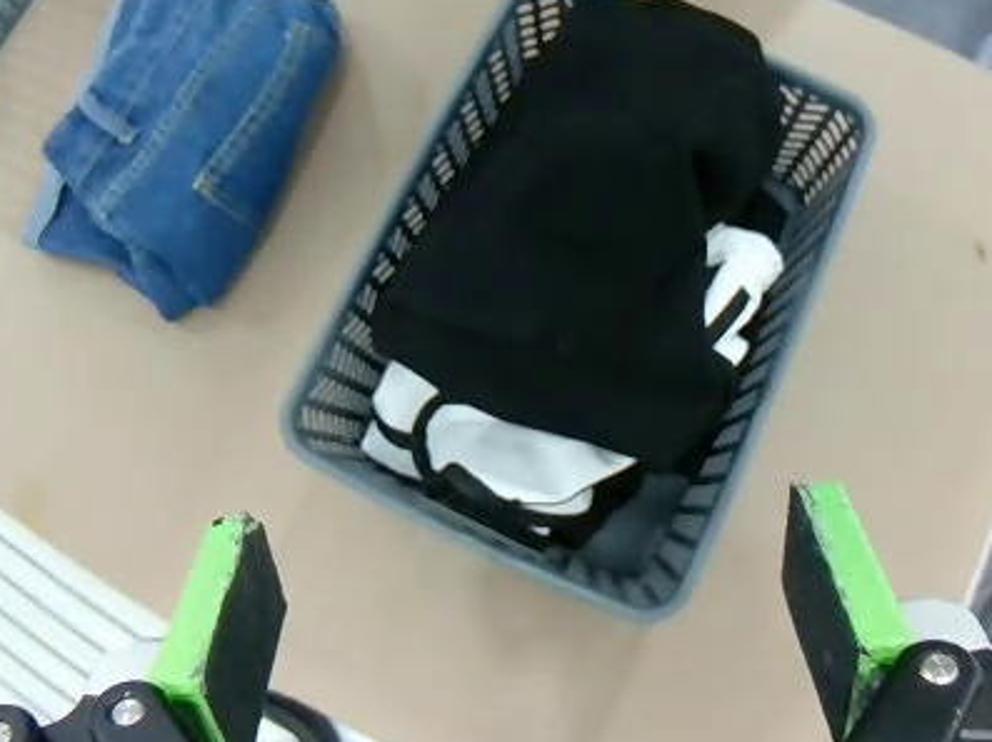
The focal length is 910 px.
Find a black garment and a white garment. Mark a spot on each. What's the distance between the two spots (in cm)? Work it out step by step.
Black garment: pixel (548, 296), depth: about 40.4 cm
White garment: pixel (548, 470), depth: about 43.9 cm
Offset across the image: about 8.6 cm
Depth offset = 43.9 - 40.4 = 3.5 cm
Total distance = sqrt(offset across the image^2 + depth offset^2) = sqrt(8.6^2 + 3.5^2) = 9.3 cm
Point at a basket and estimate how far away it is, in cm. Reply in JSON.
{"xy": [825, 151], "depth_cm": 52.9}
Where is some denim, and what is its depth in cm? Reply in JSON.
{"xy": [168, 156], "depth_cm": 53.5}
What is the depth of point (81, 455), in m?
0.56
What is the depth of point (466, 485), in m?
0.46
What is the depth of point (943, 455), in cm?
55.7
